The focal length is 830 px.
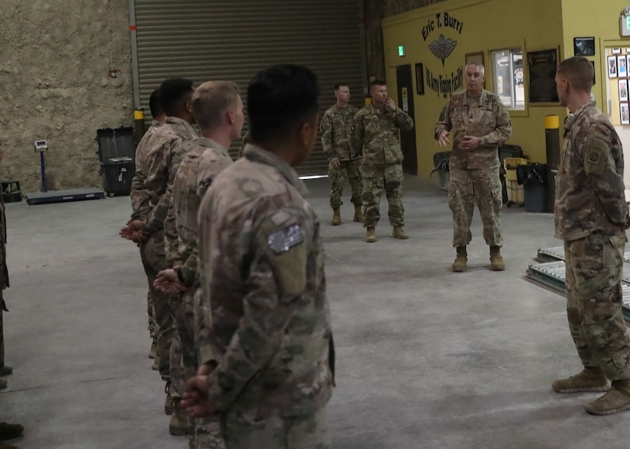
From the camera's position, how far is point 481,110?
707 cm

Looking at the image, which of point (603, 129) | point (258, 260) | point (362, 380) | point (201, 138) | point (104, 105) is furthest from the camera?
point (104, 105)

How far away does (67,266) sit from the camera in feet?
28.7

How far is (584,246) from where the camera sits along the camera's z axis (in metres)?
3.98

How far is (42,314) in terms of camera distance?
685 cm

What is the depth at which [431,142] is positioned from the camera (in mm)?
14352

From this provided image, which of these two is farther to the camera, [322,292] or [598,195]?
[598,195]

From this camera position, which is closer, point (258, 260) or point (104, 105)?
point (258, 260)

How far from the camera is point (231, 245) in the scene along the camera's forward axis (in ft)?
6.44

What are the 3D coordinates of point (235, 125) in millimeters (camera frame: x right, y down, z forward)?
(-301, -376, 3158)

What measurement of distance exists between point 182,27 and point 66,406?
1200cm

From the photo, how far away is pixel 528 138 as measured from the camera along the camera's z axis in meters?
11.0

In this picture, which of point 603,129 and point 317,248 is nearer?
point 317,248

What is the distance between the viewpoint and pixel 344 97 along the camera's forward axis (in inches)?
403

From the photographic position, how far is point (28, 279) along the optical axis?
8.21 meters

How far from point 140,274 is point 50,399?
3.39 metres

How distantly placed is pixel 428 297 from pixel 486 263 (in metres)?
1.27

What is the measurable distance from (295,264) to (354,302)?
4.76 metres

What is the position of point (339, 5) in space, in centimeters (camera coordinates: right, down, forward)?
(48, -431, 1639)

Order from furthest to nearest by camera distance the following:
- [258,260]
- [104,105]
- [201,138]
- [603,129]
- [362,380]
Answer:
[104,105]
[362,380]
[603,129]
[201,138]
[258,260]

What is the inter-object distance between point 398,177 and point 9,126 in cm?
895

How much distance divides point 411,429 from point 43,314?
391cm

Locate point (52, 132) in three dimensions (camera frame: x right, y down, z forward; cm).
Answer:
(-485, -170, 1539)
